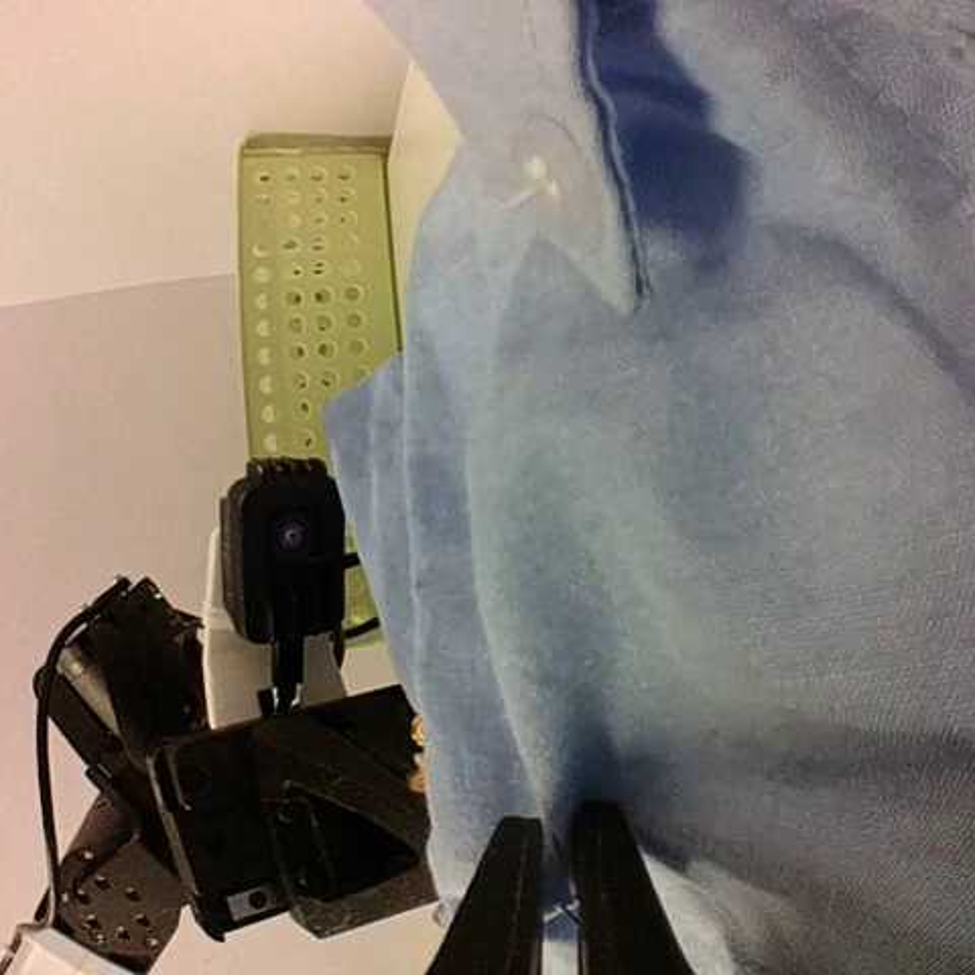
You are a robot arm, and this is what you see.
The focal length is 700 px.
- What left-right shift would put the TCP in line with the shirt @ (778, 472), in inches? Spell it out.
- right one inch
